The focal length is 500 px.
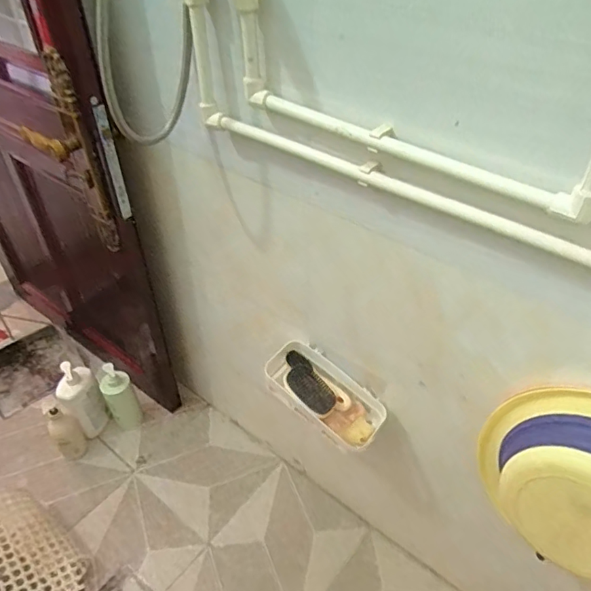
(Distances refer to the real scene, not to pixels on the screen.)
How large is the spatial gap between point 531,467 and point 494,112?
44.7 centimetres

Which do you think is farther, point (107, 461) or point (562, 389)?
point (107, 461)

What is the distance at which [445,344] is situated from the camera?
80.3cm

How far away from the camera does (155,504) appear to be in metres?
1.305

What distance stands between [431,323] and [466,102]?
0.360 meters

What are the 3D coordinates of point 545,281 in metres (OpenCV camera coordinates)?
(0.327, -0.019, 0.640)

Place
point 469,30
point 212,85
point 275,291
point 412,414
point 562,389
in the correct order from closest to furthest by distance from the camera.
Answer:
point 469,30 < point 562,389 < point 212,85 < point 412,414 < point 275,291

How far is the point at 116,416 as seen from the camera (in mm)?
1443

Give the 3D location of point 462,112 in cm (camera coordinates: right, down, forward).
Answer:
(19.6, -21.4, 57.7)

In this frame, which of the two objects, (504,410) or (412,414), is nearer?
(504,410)

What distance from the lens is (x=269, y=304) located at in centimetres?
112.0

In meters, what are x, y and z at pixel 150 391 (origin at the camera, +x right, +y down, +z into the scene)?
(-0.431, 0.287, 1.485)

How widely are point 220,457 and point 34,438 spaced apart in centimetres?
53.2

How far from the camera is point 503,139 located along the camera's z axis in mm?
555

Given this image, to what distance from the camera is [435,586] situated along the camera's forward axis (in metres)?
1.138

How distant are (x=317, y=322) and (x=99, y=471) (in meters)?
0.790

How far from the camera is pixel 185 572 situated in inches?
46.73

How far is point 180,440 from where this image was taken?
142.0cm

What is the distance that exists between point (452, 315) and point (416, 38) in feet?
1.309

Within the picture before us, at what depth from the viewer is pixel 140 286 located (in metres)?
1.833

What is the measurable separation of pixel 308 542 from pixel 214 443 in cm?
38.3

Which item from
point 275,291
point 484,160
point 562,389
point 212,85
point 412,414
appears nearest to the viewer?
point 484,160

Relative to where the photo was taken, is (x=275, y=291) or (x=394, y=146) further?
(x=275, y=291)
